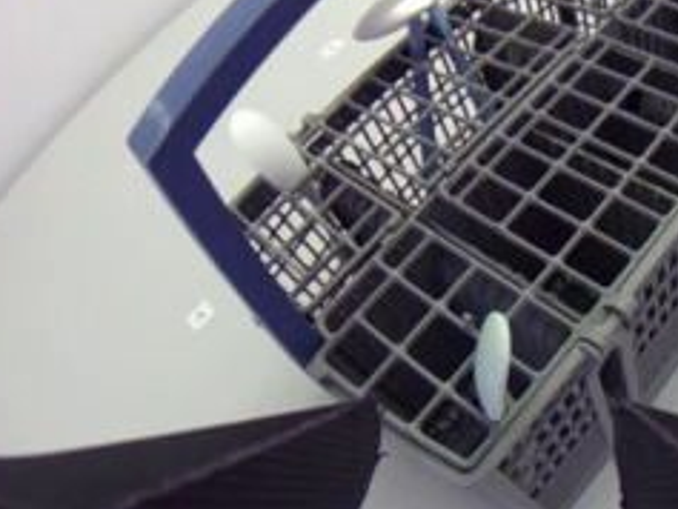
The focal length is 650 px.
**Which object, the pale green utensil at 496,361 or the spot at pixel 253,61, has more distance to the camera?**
pale green utensil at 496,361

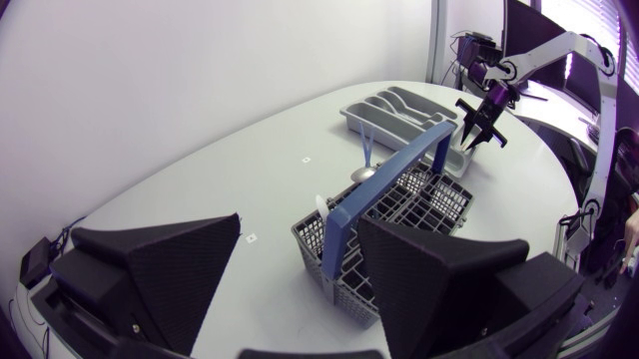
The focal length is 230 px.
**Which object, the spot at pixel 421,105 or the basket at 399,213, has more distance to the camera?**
spot at pixel 421,105

